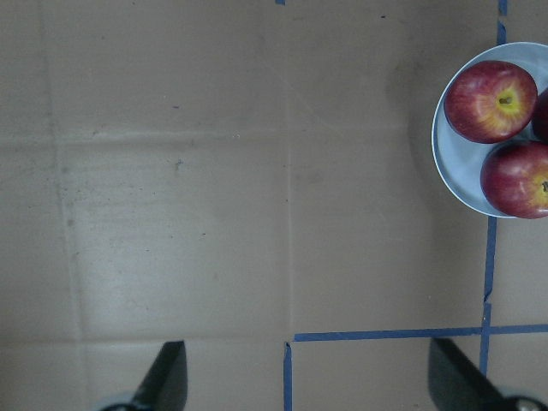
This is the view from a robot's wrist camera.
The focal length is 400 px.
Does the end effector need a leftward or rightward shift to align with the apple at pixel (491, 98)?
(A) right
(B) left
A
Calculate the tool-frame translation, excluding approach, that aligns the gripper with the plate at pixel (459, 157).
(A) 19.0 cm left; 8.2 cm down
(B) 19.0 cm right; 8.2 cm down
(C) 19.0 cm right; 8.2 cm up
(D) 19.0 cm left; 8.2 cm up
C
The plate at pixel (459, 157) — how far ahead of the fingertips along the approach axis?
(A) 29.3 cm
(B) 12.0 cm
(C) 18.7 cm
A
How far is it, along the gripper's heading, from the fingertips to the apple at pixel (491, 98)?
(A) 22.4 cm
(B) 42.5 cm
A
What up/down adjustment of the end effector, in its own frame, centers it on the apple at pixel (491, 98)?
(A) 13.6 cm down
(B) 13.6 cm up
B
